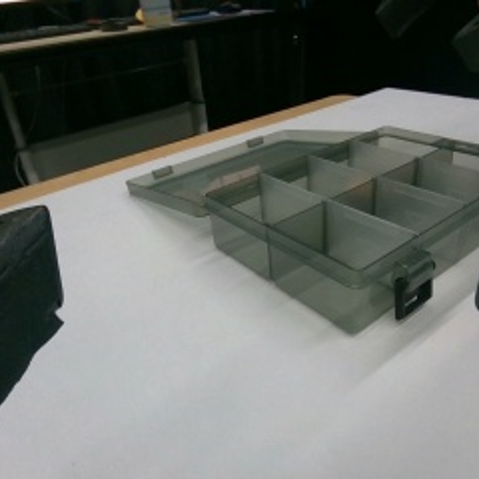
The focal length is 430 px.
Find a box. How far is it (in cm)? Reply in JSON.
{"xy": [354, 218], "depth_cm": 24.8}
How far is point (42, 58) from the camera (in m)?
0.99
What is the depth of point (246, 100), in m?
1.67
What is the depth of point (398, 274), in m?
0.21
